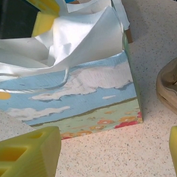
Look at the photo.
(1) Is the gift bag at pixel (78, 97) beyond where the jaws end up after a 80 millimetres advance along their pointing direction?
(A) Yes
(B) No
Solution: A
(2) side-to-side offset of the gift bag at pixel (78, 97) from fingertips
(A) left by 53 millimetres
(B) right by 53 millimetres
Solution: A
